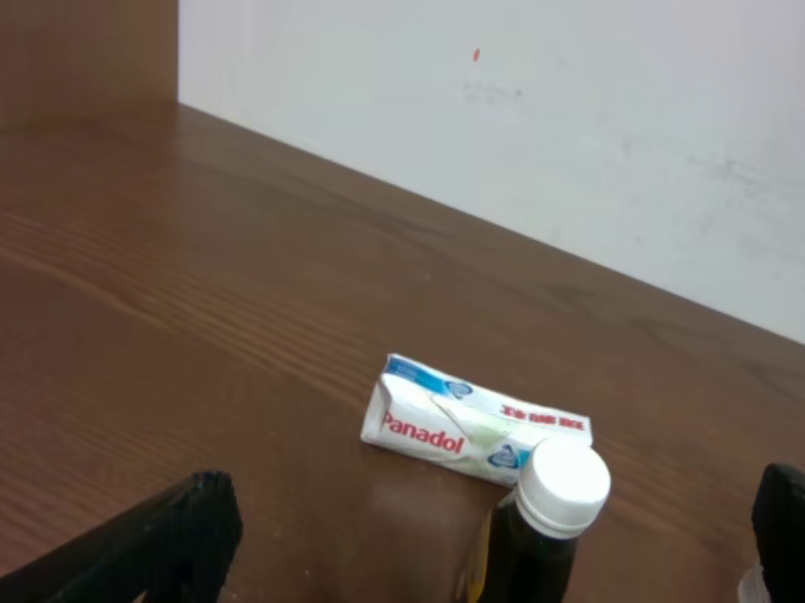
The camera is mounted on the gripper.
**Question:** In the photo, does the white cap appear to the left of the hand? Yes or no?
**Answer:** no

**Question:** The white cap — how far ahead of the fingertips along the approach axis (mm)? Digits only.
**Answer:** 66

